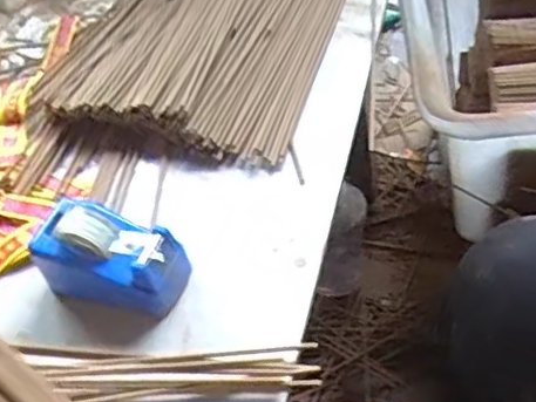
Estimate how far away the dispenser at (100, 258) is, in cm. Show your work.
Edge pixels: (36, 233), (185, 288)
Real size ~ 11.2 cm
Apparent size = sqrt((185 - 36)**2 + (288 - 233)**2) = 159 px
Focal length ~ 700 px
Distance from the camera = focal length * real size / apparent size = 700 * 11.2 / 159 = 49.3 cm
